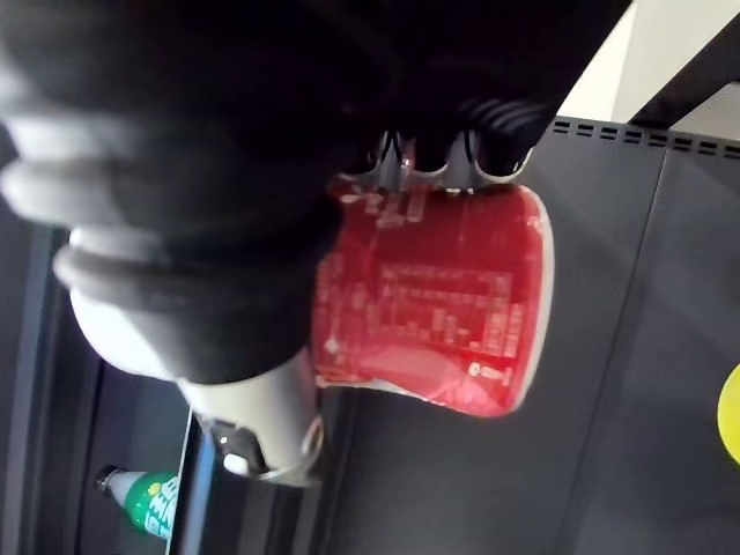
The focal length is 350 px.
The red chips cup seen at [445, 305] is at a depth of 9.0 centimeters.
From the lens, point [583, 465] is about 39.7 centimeters away.
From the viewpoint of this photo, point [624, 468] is 38.4 centimeters away.
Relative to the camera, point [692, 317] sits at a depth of 35.6 centimeters.
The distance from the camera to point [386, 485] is 46.7 centimeters.
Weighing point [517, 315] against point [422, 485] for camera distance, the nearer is point [517, 315].
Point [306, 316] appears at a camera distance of 6.5 centimeters.
